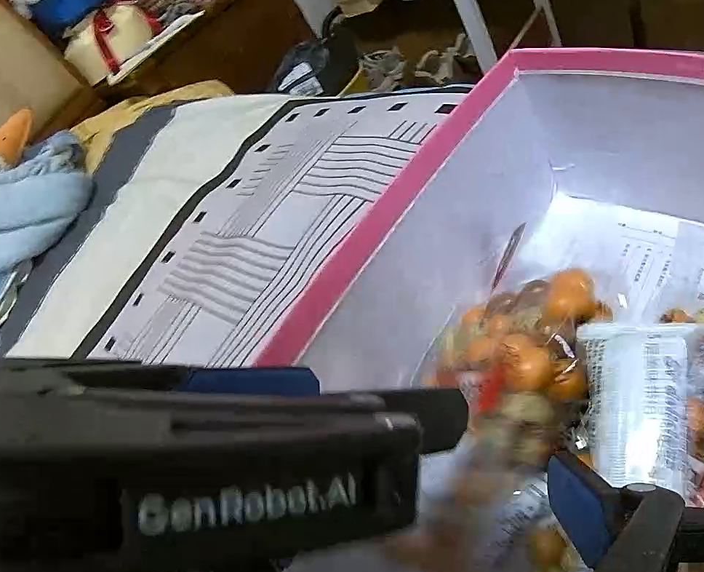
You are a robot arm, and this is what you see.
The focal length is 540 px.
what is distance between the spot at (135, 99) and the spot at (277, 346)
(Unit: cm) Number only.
94.3
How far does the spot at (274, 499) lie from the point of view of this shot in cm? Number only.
7.7
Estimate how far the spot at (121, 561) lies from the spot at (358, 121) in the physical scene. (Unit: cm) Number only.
47.4
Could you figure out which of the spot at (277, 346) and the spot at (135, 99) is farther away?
spot at (135, 99)
